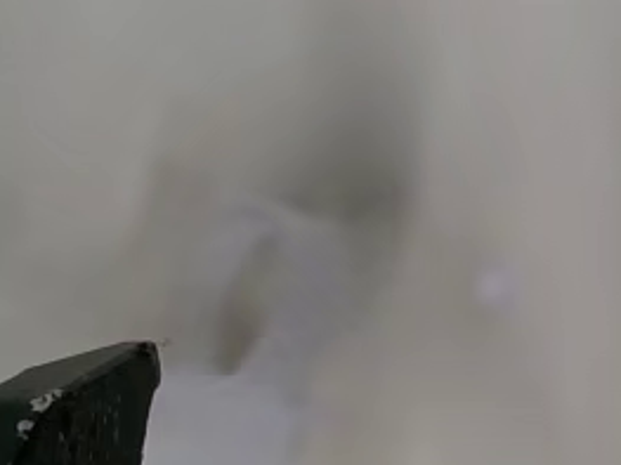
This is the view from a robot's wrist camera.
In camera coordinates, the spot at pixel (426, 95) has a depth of 6 inches.
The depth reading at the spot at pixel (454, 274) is 6 inches.
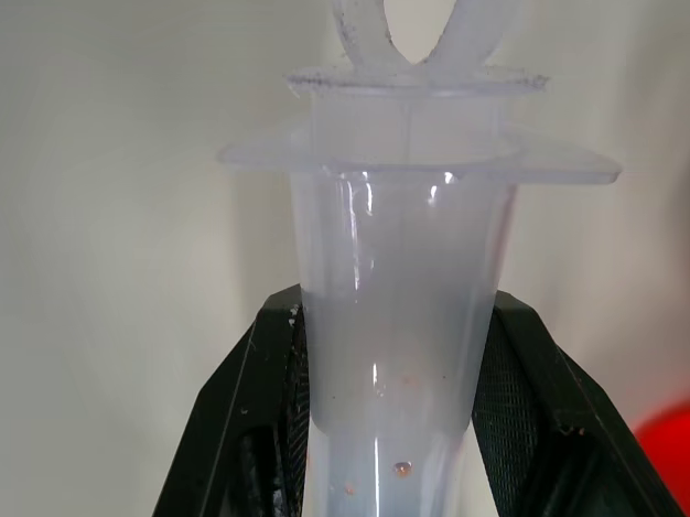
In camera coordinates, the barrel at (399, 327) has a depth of 3 inches.
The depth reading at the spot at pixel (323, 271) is 3 inches.
